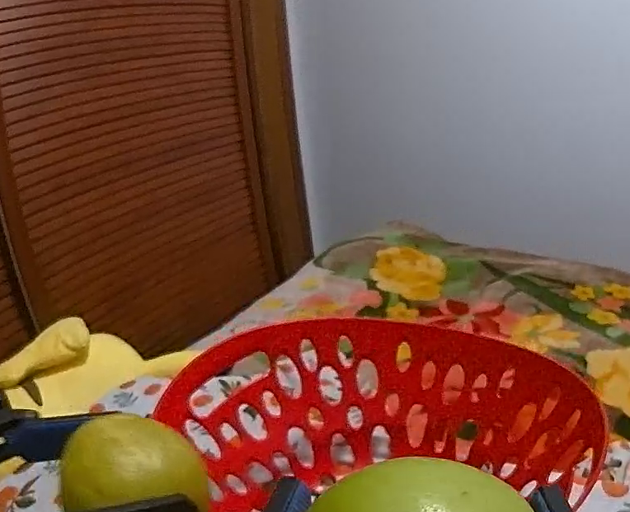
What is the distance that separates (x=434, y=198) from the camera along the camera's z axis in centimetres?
223.8

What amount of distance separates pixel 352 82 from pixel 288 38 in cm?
38.7

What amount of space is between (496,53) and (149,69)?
54.65 inches

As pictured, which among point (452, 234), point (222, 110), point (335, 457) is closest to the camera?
point (335, 457)

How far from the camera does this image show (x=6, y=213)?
814mm

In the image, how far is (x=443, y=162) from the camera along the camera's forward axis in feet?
7.072

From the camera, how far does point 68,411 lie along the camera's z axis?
2.316 feet

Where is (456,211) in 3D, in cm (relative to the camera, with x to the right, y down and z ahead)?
(61.8, -20.8, 220.3)

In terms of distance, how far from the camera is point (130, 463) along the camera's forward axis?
15.6 centimetres

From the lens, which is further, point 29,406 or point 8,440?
point 29,406

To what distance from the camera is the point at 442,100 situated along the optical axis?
2.056 m

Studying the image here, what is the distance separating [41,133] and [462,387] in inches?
35.27

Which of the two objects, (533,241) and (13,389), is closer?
(13,389)

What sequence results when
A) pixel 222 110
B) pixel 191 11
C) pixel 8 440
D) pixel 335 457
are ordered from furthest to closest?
pixel 222 110
pixel 191 11
pixel 335 457
pixel 8 440

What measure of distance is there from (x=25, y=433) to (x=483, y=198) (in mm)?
2126

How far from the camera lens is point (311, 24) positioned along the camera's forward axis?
2256 mm

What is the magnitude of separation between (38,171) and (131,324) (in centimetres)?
39.9

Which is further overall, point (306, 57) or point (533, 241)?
point (306, 57)

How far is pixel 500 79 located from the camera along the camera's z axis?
1886mm

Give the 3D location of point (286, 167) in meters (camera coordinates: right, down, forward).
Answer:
(-0.142, -0.416, 2.380)

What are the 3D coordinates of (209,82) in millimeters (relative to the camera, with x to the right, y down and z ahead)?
(-278, -443, 1220)

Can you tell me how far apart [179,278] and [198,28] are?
61.7 centimetres

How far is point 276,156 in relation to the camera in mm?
2305
